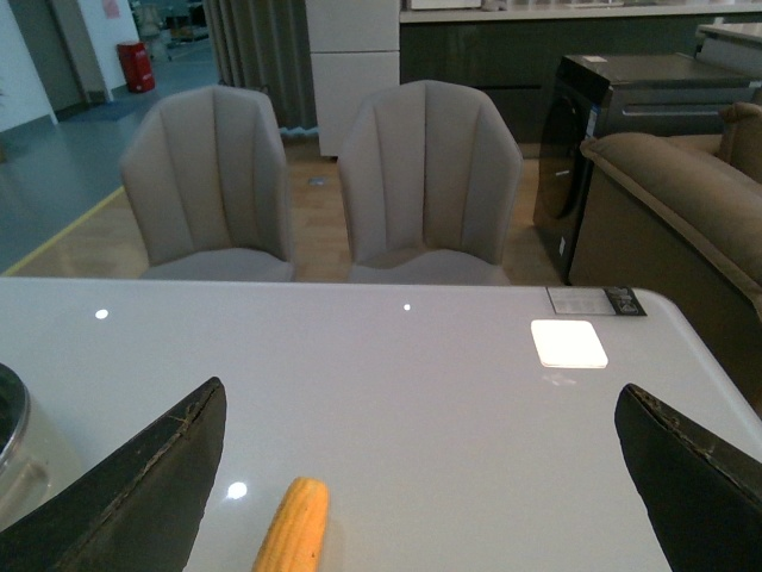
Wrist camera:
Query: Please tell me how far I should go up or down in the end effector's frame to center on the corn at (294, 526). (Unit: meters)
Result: 0.284 meters down
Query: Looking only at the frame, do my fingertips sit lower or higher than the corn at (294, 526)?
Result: higher
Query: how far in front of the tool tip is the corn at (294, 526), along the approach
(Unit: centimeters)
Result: 15.8 centimeters
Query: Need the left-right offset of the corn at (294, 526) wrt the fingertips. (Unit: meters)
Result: 0.078 meters to the left
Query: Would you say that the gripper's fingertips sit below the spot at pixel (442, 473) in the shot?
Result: no
